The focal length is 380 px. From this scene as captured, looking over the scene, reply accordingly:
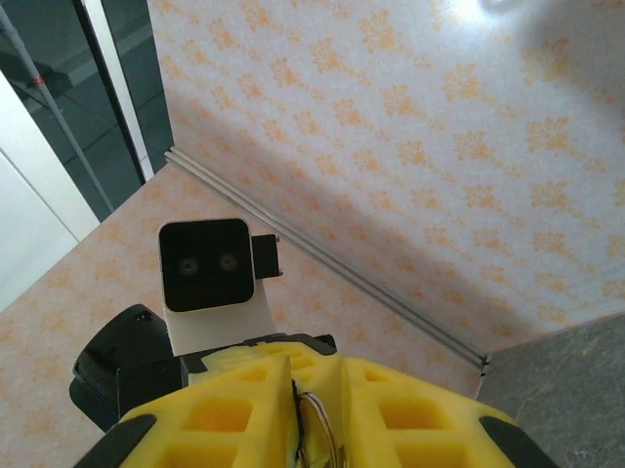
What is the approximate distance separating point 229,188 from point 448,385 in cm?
72.0

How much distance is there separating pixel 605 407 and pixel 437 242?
1.116ft

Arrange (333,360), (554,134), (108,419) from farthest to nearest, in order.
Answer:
1. (554,134)
2. (108,419)
3. (333,360)

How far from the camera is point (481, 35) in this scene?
1.372 ft

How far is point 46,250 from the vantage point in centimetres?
241.2

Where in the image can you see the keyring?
(327, 429)

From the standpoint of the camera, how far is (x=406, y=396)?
2.78 inches

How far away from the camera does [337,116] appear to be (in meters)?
0.622

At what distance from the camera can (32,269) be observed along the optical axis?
2404mm

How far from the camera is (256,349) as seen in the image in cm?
15.8

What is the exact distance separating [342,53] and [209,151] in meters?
0.496

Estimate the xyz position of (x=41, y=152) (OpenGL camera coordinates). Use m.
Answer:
(-1.432, 0.408, -1.969)

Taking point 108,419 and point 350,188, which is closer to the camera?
point 108,419

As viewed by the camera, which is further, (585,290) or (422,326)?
(422,326)

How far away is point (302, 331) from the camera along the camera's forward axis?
2.897 ft

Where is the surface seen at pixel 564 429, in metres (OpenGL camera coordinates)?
(0.361, -0.289, -0.549)

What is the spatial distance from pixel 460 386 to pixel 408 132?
64.8 centimetres

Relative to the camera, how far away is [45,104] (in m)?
2.034
